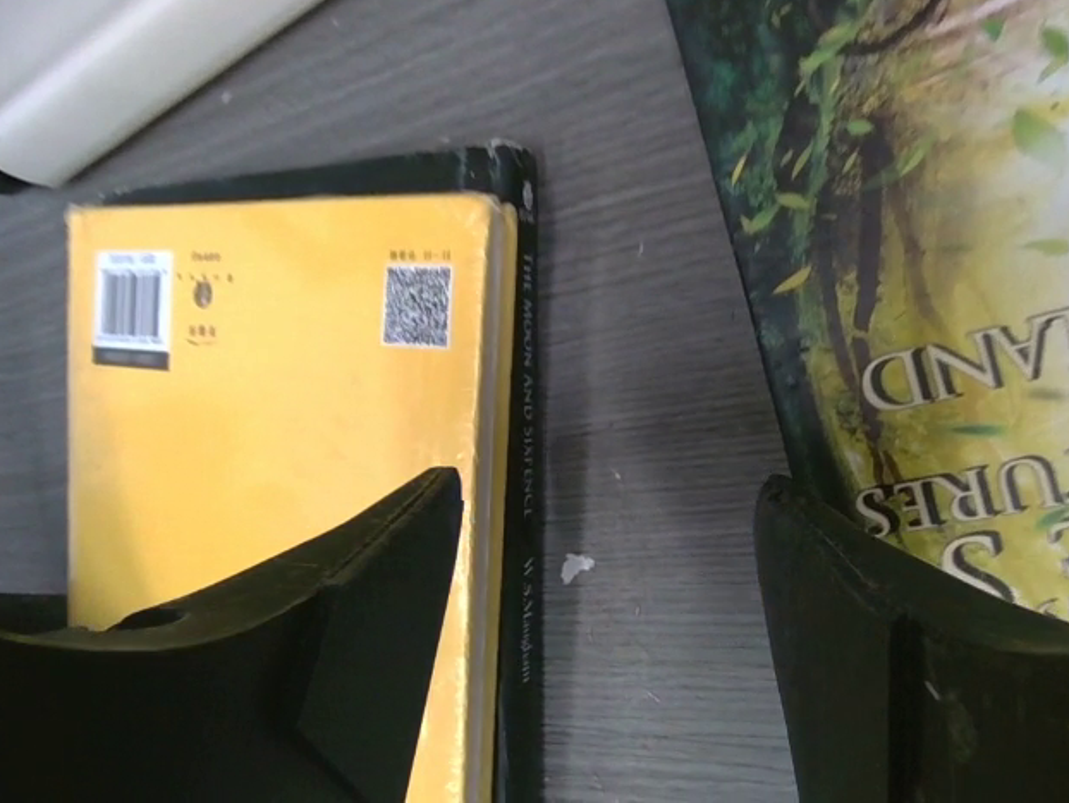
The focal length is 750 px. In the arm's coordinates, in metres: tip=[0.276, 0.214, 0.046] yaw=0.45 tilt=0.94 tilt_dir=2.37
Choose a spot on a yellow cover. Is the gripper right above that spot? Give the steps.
Yellow cover: at (280, 389)
Spot straight below the gripper: (665, 473)
Error right in the picture ≈ -0.089 m
Error up in the picture ≈ 0.021 m
Picture right, in the arm's axes = (cos(yaw), sin(yaw)) = (cos(0.45), sin(0.45)) = (0.900, 0.435)
Picture up, in the arm's axes = (-sin(yaw), cos(yaw)) = (-0.435, 0.900)
Move = error right * picture right + error up * picture up = -0.089 * (0.900, 0.435) + 0.021 * (-0.435, 0.900) = (-0.089, -0.020) m
Target = tip + move = (0.276, 0.214) + (-0.089, -0.020) = (0.187, 0.194) m
Distance to move = sqrt((-0.089)^2 + (-0.020)^2) = 0.091 m
Lined up (within 0.02 m)? 0.091 >= 0.02, so no
